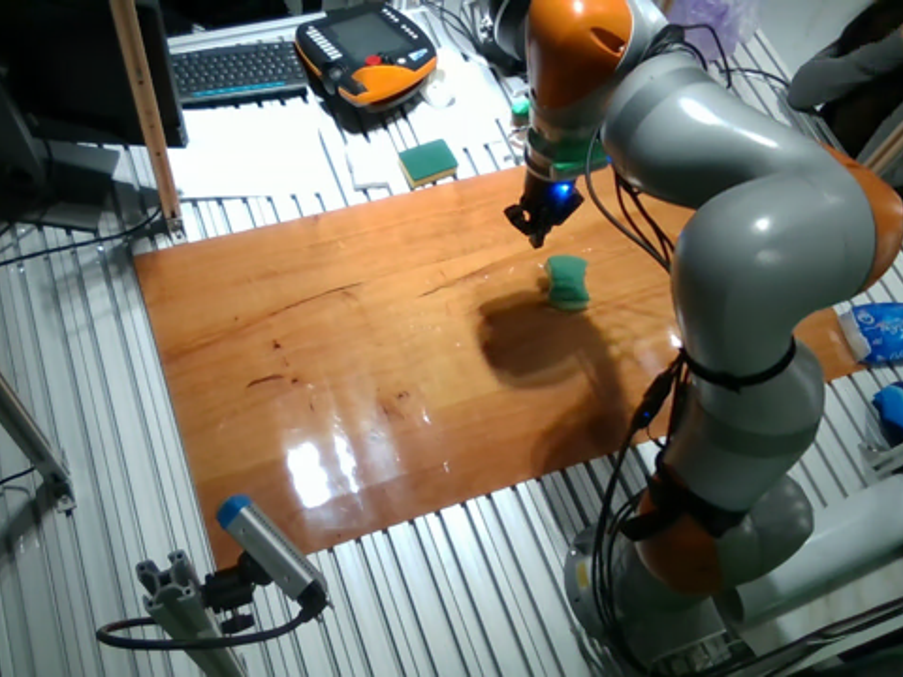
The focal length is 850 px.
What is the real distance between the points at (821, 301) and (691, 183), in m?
0.18
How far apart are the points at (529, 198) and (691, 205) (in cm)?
36.8
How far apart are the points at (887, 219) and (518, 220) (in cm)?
57.4
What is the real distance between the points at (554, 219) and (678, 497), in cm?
50.4
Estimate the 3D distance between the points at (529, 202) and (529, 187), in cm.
2.5
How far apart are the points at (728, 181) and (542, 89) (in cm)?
30.0
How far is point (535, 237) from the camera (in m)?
1.32
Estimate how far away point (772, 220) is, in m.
0.73
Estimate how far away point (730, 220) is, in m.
0.75
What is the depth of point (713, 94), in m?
0.85
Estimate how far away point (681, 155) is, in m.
0.85
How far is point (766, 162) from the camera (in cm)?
82.0
